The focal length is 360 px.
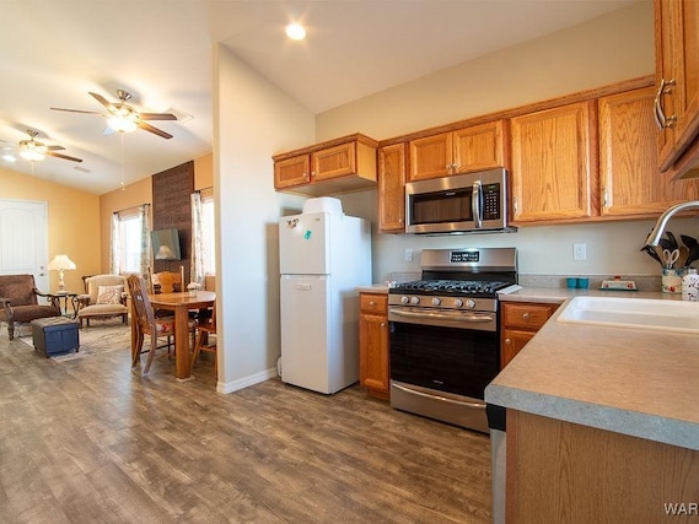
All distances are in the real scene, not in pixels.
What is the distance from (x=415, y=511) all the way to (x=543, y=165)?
2180 millimetres

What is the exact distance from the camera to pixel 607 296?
6.91 feet

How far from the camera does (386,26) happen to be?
2683 mm

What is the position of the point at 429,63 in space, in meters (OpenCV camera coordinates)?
(0.67, -1.68, 3.06)

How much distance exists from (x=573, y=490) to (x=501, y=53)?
3.11 meters

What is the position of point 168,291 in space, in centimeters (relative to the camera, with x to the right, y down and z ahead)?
(-265, 43, 518)

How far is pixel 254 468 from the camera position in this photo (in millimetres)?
1970

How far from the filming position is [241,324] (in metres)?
3.16

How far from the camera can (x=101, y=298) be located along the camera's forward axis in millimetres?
6350

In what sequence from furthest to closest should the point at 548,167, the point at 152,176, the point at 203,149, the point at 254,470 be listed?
1. the point at 152,176
2. the point at 203,149
3. the point at 548,167
4. the point at 254,470

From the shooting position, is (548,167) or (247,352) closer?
(548,167)

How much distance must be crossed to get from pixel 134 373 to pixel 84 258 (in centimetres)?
604

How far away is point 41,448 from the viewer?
216 centimetres

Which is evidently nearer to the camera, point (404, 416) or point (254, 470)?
point (254, 470)

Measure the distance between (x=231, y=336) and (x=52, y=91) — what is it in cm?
365

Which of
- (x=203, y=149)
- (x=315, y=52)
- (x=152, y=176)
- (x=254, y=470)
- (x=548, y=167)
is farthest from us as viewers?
(x=152, y=176)

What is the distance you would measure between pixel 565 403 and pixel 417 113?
3104 mm

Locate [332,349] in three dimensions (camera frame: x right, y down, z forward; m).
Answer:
(-0.15, 0.73, 3.00)

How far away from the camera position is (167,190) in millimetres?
6402

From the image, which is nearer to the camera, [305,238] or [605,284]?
[605,284]

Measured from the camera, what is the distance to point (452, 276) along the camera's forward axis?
300 centimetres

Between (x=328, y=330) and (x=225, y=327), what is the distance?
89 cm

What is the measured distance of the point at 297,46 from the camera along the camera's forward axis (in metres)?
2.97
